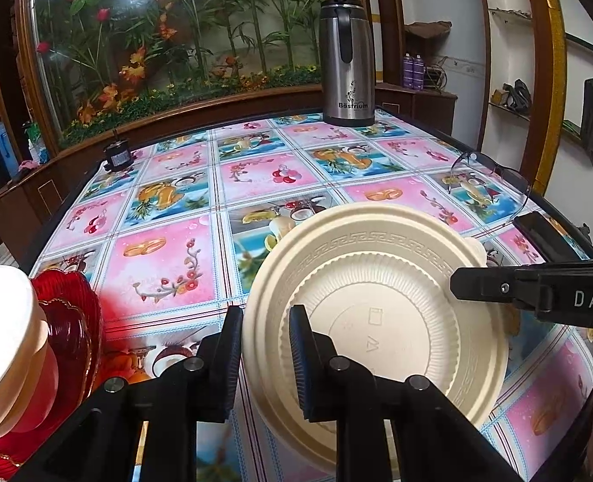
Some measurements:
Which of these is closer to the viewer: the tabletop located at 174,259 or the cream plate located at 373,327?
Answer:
The cream plate is closer to the camera.
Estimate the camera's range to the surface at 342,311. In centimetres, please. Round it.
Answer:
Roughly 16 cm.
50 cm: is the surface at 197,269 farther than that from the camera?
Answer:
No.
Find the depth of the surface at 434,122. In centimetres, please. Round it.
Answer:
Close to 139 cm.
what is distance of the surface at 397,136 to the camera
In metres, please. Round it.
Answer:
Close to 0.50 m.
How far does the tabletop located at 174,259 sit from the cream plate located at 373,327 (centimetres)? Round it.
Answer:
Somewhere around 20 cm.
